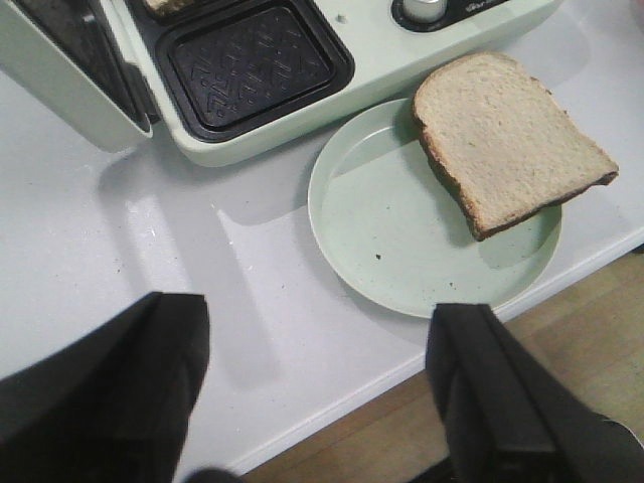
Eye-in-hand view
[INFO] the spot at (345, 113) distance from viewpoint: 39 centimeters
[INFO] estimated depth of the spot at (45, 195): 41 centimeters
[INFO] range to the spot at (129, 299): 37 centimeters
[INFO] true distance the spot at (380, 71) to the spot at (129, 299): 25 centimeters
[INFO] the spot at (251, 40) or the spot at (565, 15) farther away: The spot at (565, 15)
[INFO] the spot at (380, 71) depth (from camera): 37 centimeters
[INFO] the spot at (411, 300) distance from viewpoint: 35 centimeters
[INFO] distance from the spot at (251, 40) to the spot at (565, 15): 29 centimeters
